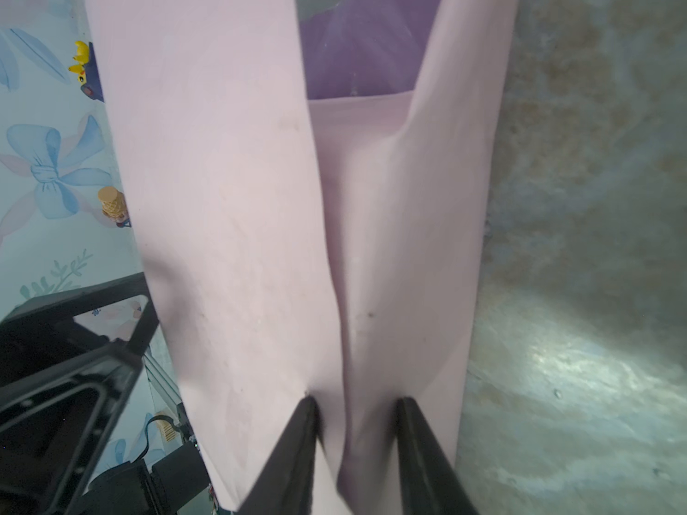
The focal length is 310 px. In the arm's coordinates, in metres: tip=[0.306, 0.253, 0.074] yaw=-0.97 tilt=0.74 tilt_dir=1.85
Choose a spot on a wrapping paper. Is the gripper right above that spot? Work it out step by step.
Wrapping paper: pixel (336, 308)
Where the gripper would land: (363, 415)
Gap right in the picture ≈ 0.002 m
Gap up in the picture ≈ 0.039 m
Picture right, in the arm's axes = (cos(yaw), sin(yaw)) = (cos(-0.97), sin(-0.97)) = (0.565, -0.825)
Picture up, in the arm's axes = (-sin(yaw), cos(yaw)) = (0.825, 0.565)
Move = gap right × picture right + gap up × picture up = 0.002 × (0.565, -0.825) + 0.039 × (0.825, 0.565) = (0.033, 0.020) m
Goal = tip + move = (0.306, 0.253) + (0.033, 0.020) = (0.339, 0.273) m
Distance to move = √(0.033² + 0.020²) = 0.039 m
Lined up (within 0.02 m)? 0.039 ≥ 0.02, so no
